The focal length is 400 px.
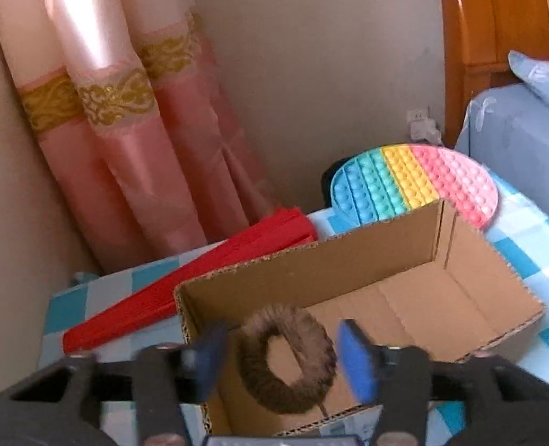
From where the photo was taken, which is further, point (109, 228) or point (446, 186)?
point (109, 228)

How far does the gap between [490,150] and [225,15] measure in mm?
743

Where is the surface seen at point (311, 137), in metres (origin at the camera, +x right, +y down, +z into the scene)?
(0.104, -0.245, 1.113)

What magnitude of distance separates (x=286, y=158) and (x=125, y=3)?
2.539 ft

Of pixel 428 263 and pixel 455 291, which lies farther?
pixel 428 263

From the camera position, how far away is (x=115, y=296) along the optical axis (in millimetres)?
379

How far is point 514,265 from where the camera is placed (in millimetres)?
320

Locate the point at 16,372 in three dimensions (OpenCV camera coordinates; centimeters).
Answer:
(-23.5, 13.3, 28.3)

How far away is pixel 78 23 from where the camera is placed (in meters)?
0.32

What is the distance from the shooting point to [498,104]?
0.84 m

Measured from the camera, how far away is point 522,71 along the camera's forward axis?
847mm

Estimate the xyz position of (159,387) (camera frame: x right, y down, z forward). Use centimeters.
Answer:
(-2.5, 3.5, 7.8)

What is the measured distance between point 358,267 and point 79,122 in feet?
1.22

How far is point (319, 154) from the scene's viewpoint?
115.1 centimetres

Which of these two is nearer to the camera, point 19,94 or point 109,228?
point 19,94

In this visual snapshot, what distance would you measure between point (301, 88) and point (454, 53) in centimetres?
43.3

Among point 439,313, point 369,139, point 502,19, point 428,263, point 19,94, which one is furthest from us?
point 369,139

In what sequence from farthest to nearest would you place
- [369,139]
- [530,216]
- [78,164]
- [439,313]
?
[369,139] → [78,164] → [530,216] → [439,313]

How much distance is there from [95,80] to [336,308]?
0.32 meters

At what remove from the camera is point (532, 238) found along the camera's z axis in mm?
341

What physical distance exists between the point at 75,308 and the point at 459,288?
0.38 metres

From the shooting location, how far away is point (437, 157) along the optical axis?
0.46 metres

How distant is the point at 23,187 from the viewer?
39.9 centimetres
